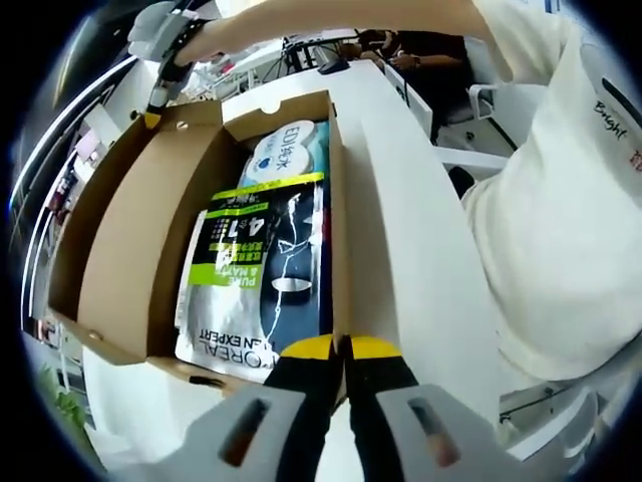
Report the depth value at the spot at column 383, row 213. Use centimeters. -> 21.6 cm
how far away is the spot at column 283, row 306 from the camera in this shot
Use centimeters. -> 12.8 cm
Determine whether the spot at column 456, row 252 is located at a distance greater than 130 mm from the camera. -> Yes
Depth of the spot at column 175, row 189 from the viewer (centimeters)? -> 16.8 cm
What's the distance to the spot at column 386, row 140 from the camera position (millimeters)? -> 271 mm
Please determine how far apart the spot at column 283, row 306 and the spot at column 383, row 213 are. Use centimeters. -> 14.1 cm
